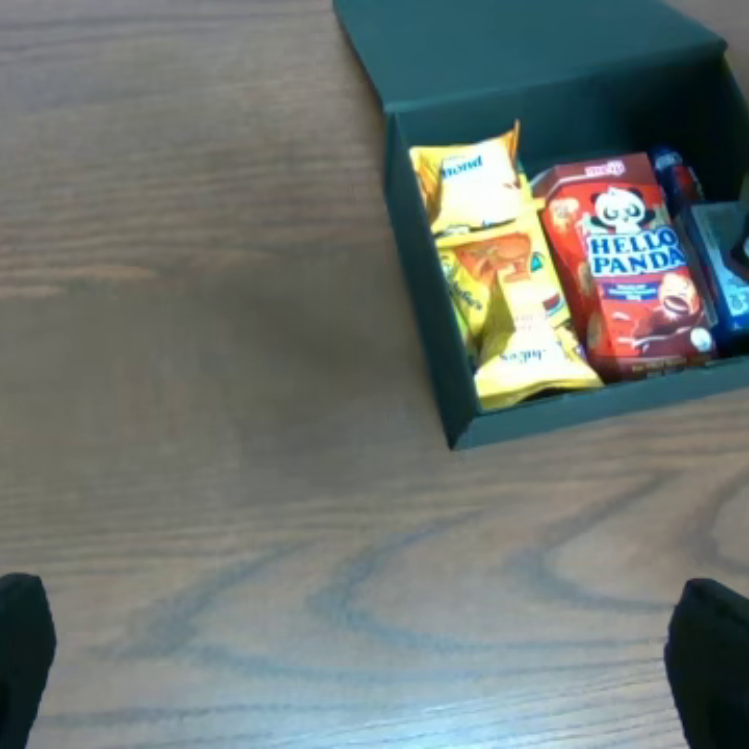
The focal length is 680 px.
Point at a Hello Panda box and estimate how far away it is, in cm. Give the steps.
Pixel: (621, 259)
Endpoints: (565, 287), (679, 247)
Span in pixels = √((679 - 565)² + (287 - 247)²) = 121 px
Real span ≈ 6.7 cm
Distance = focal length × real span / span in pixels = 680 × 6.7 / 121 = 37.7 cm
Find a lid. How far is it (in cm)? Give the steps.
Pixel: (444, 48)
Endpoints: (358, 55), (704, 55)
Span in pixels = 704 - 358 = 346 px
Real span ≈ 20.0 cm
Distance = focal length × real span / span in pixels = 680 × 20.0 / 346 = 39.3 cm
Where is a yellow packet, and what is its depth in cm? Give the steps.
Pixel: (467, 175)
Endpoints: (466, 146), (485, 225)
Span in pixels = √((485 - 466)² + (225 - 146)²) = 81 px
Real span ≈ 4.6 cm
Distance = focal length × real span / span in pixels = 680 × 4.6 / 81 = 38.6 cm
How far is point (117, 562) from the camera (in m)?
0.379
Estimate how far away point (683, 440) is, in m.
0.395
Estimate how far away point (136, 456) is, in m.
0.397
